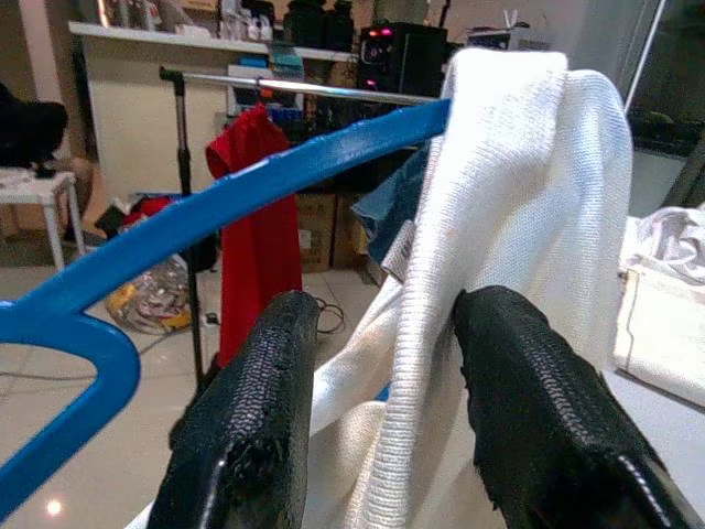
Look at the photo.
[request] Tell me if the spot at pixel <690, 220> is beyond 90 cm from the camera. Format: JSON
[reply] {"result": false}
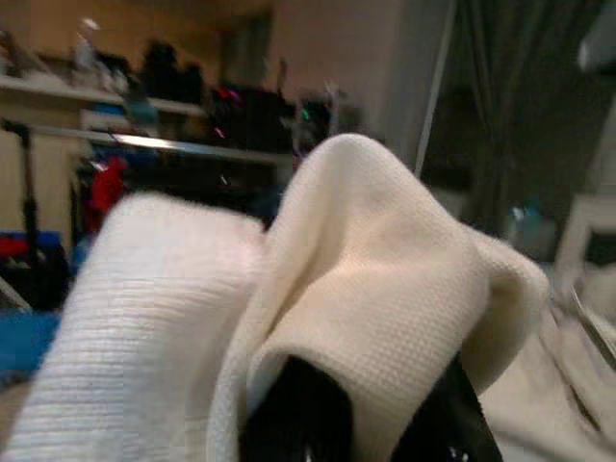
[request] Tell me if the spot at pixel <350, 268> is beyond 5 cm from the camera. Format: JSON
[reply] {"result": true}
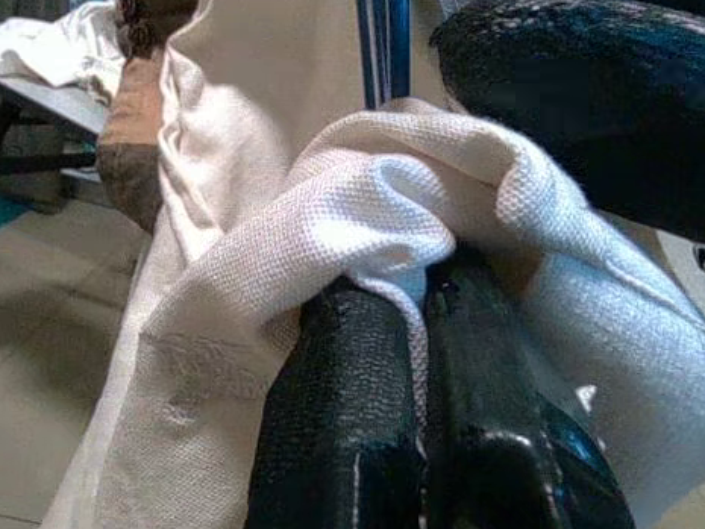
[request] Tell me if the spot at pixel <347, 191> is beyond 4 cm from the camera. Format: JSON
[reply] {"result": true}
